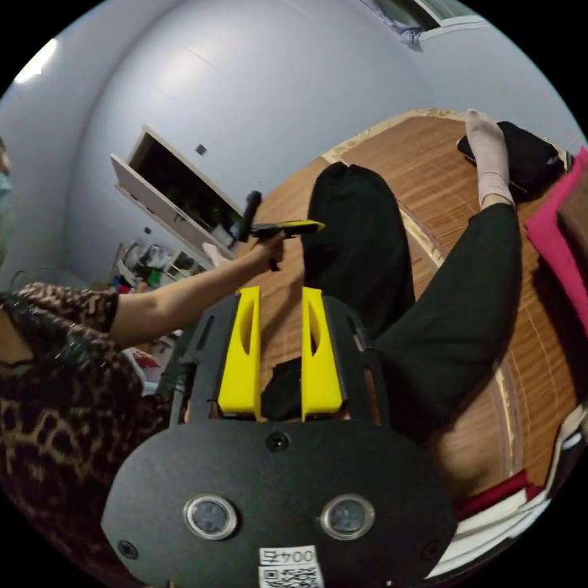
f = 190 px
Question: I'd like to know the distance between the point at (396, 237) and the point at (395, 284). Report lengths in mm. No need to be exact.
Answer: 181

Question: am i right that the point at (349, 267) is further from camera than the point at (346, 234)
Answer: No

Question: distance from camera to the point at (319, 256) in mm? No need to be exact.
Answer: 750

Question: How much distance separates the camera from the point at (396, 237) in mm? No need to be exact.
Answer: 562

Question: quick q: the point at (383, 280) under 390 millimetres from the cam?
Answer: No

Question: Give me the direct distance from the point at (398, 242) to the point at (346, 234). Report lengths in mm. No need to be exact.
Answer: 221

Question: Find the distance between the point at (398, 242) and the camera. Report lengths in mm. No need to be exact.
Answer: 547

